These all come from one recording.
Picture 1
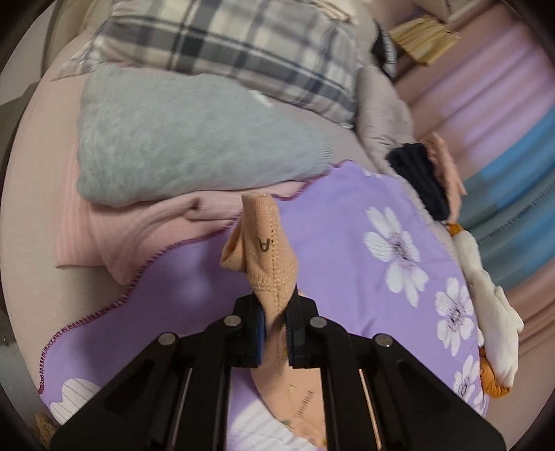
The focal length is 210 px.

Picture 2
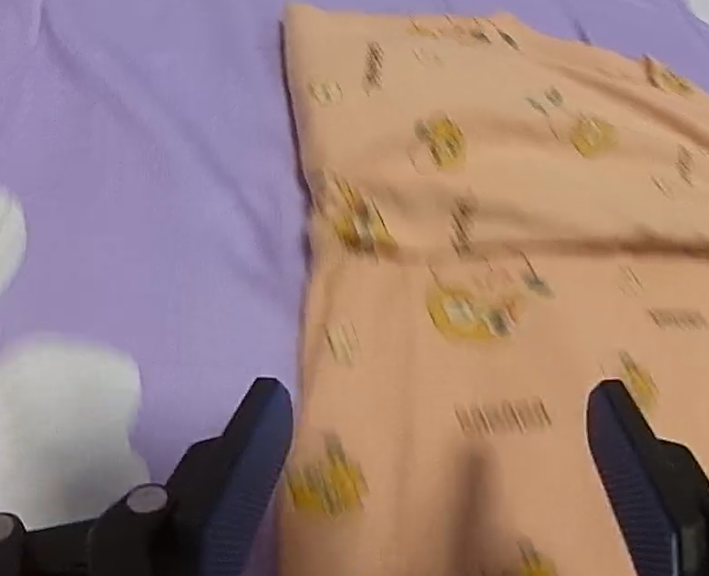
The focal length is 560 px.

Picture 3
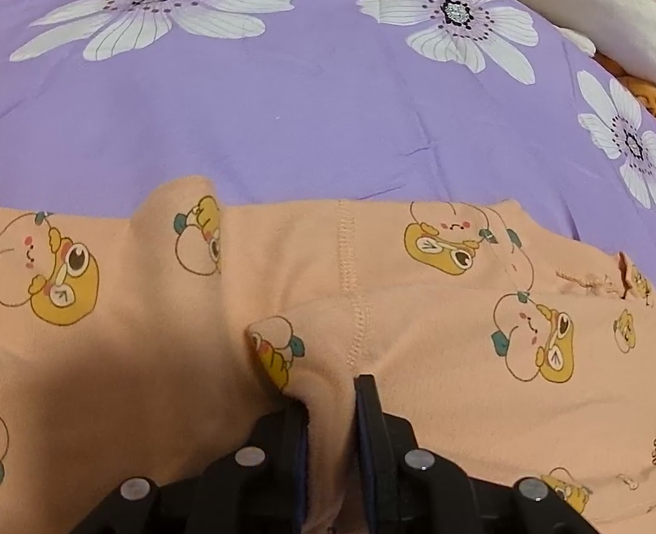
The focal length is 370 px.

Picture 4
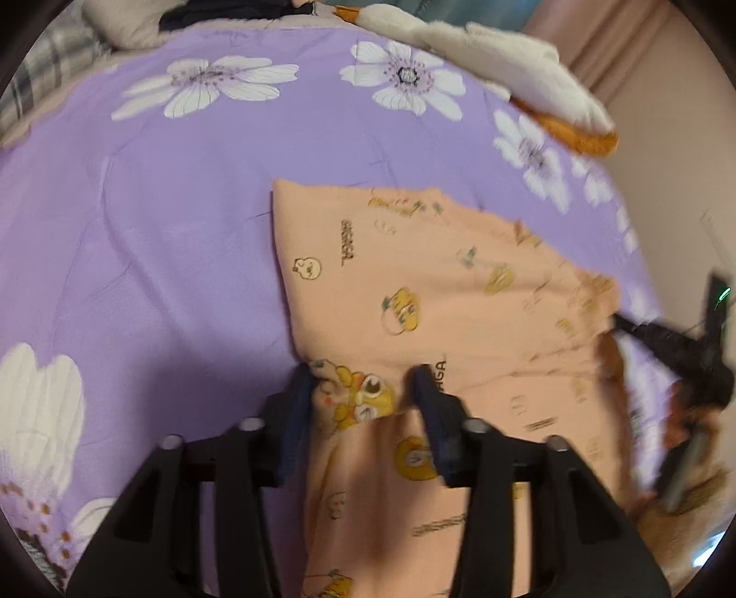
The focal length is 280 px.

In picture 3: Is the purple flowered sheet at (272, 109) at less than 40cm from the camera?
Yes
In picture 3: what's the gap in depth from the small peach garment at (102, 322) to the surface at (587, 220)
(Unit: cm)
Approximately 12.3cm
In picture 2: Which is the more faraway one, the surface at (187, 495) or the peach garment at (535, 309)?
The peach garment at (535, 309)
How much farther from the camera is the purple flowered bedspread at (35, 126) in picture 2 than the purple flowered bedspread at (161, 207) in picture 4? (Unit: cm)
6.9cm
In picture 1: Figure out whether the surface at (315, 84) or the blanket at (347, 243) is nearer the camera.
The blanket at (347, 243)
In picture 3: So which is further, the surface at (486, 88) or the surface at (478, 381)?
The surface at (486, 88)
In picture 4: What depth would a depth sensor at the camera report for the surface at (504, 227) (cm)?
Approximately 25.6cm
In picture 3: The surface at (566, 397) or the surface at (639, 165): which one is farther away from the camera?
The surface at (639, 165)
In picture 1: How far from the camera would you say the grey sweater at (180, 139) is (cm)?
Approximately 10.4cm
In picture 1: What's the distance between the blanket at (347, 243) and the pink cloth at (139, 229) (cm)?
Approximately 25.1cm
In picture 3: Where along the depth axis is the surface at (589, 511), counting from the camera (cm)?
Approximately 9.1cm
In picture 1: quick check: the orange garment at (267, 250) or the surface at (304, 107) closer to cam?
The orange garment at (267, 250)
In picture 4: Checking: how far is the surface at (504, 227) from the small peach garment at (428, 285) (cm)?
Approximately 15.7cm
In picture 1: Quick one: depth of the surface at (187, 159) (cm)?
Approximately 10.9cm
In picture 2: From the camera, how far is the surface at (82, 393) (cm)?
Approximately 15.6cm
